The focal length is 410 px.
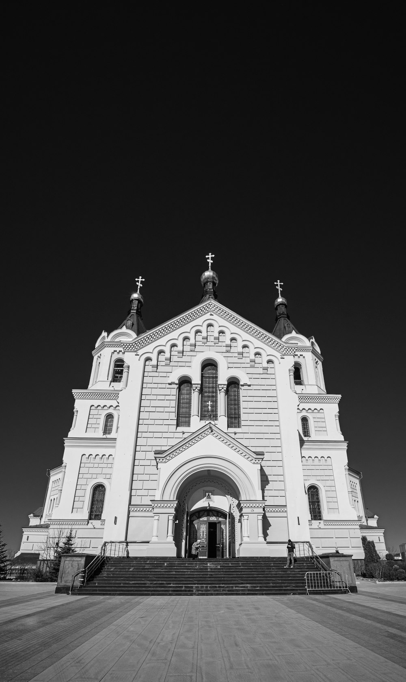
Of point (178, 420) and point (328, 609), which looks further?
point (178, 420)

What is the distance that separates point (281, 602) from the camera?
10.7 metres

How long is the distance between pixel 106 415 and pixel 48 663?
79.6 feet

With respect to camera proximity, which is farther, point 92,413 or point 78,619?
point 92,413

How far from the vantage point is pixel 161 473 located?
18.8m

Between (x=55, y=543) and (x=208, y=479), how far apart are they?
34.0 feet

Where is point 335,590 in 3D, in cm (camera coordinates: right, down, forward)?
(441, 825, 1343)

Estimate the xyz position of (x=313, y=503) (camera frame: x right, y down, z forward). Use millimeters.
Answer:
(7237, 10597, 26500)

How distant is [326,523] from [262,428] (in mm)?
9195

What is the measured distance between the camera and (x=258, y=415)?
72.0 ft

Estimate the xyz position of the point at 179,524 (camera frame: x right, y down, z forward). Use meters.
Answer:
(-1.10, 8.65, 19.17)

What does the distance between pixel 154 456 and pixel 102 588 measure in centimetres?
714

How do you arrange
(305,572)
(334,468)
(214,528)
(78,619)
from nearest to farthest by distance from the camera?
(78,619)
(305,572)
(214,528)
(334,468)

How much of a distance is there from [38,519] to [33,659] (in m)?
45.0

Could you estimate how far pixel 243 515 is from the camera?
720 inches

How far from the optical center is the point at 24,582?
687 inches

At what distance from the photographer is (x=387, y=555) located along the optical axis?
36.5 m

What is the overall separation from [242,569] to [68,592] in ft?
20.0

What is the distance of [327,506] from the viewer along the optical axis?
26.2 m

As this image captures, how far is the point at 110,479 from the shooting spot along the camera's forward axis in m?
25.9

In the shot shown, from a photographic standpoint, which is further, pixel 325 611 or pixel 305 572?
pixel 305 572

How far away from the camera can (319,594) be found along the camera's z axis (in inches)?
512

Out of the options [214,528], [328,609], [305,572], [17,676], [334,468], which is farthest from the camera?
[334,468]
